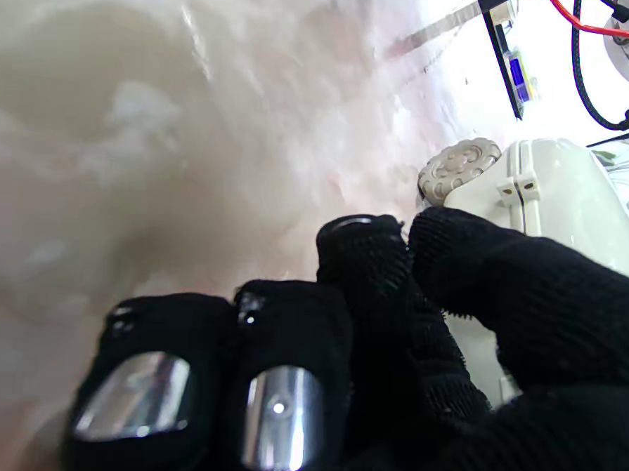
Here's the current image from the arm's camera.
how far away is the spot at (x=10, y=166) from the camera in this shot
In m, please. about 0.085 m
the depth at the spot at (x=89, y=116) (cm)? about 10.1 cm
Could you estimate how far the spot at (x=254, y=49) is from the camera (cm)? about 16.2 cm
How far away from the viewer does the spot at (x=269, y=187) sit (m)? about 0.149 m
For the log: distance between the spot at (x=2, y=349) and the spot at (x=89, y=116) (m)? about 0.056 m
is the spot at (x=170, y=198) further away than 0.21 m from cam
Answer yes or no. no
